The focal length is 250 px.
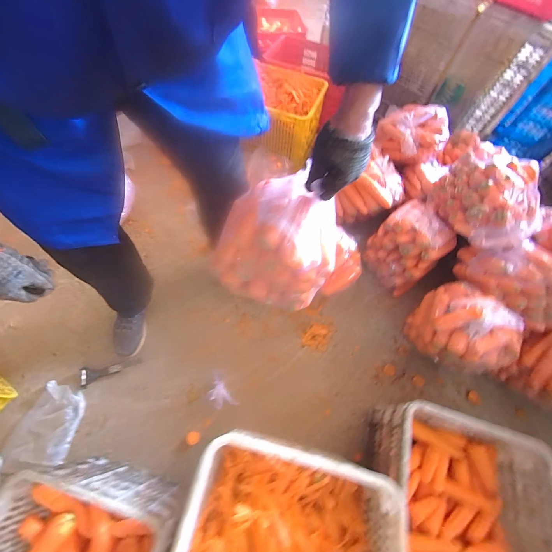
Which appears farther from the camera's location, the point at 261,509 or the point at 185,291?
the point at 185,291

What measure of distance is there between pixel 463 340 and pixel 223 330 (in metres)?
0.789

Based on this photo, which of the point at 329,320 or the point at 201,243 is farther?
the point at 201,243

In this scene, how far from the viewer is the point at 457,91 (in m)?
1.207

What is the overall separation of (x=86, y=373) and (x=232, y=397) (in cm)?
50.2

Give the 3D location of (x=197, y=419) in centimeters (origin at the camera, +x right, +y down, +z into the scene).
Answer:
(-25.8, 47.4, 83.6)

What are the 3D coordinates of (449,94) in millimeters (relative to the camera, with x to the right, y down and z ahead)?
(846, -890, 1242)

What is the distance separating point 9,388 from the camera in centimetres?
83.2

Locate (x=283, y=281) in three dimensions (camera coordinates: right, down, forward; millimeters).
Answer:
(17, 11, 525)

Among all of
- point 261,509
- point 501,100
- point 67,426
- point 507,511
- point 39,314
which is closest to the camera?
point 261,509

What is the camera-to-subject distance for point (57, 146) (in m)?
0.390

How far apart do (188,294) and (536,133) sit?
1932 millimetres

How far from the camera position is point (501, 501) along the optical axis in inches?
26.54

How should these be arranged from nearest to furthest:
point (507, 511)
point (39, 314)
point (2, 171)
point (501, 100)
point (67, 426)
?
point (2, 171)
point (507, 511)
point (67, 426)
point (39, 314)
point (501, 100)

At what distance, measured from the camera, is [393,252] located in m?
0.961

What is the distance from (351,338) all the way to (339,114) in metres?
0.835

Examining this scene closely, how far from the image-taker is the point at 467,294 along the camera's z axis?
775 millimetres

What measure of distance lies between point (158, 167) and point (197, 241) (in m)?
0.433

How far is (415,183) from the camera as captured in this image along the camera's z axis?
102.0 centimetres

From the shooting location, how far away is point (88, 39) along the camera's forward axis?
7.37 inches

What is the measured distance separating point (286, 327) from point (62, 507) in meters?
0.743

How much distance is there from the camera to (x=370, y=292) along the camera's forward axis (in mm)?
1100

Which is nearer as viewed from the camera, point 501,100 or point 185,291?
point 185,291
